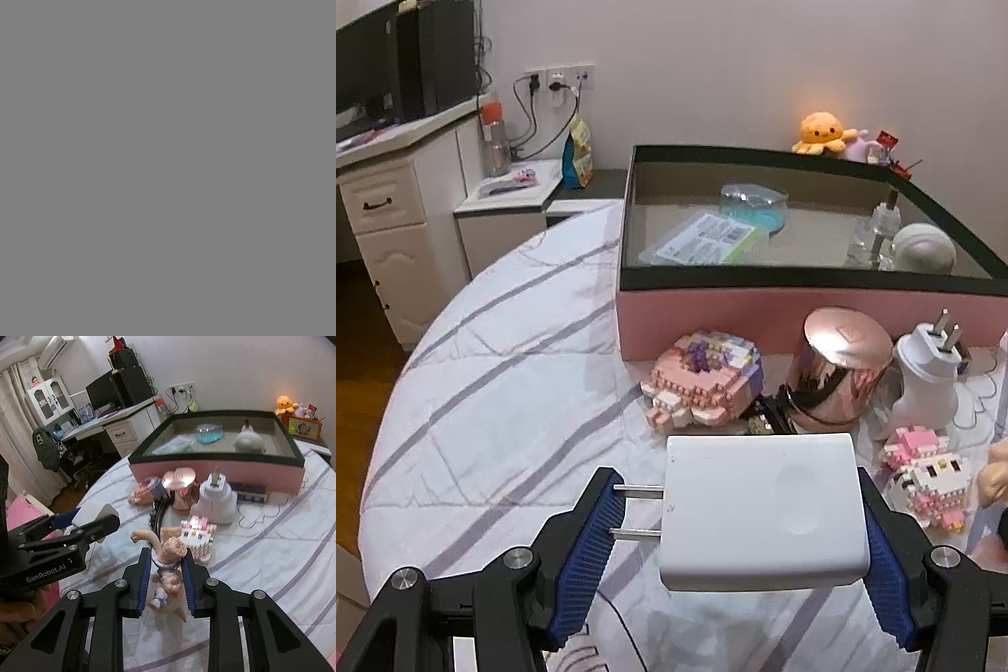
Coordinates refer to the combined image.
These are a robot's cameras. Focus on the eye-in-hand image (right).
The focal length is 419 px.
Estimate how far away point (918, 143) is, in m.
1.288
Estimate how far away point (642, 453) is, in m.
0.188
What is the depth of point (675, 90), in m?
1.145
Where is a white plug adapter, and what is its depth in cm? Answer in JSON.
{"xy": [930, 375], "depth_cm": 19.1}
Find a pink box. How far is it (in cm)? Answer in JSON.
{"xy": [715, 312], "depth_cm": 21.8}
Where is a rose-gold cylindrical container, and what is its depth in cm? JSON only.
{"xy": [839, 365], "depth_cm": 18.2}
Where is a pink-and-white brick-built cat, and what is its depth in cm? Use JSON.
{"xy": [928, 470], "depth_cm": 16.9}
